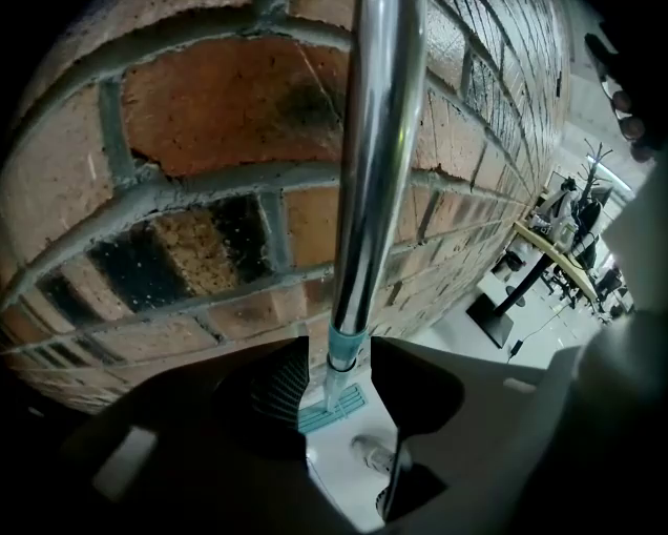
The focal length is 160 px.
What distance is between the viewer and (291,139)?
0.050 metres

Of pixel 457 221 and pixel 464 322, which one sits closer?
pixel 457 221

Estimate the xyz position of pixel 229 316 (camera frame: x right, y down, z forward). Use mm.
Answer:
(-73, 34, 97)

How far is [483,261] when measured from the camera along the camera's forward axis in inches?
21.48

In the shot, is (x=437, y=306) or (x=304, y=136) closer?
(x=304, y=136)

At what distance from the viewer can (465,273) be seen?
44.2cm

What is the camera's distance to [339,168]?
0.068 m

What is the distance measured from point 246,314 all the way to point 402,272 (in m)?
0.163

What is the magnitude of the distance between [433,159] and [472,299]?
5.128 ft

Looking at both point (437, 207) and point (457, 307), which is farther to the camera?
point (457, 307)

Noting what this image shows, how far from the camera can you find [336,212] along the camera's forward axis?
84 mm

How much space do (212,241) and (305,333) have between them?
13.4cm

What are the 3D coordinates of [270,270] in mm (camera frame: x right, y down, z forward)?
(-37, 2, 88)

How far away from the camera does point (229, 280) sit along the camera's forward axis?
3.11 inches

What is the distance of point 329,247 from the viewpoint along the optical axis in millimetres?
98

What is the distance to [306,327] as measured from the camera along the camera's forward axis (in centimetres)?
15.5

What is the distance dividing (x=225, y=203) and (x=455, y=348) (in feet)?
4.414
